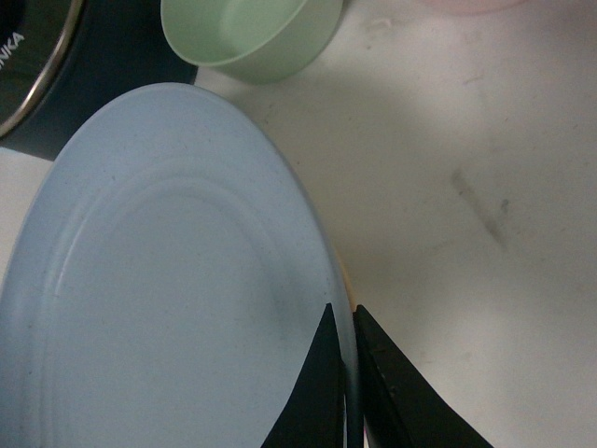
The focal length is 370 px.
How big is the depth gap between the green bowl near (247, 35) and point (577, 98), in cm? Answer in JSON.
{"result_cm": 8.6}
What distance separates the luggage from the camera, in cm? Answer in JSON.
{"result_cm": null}
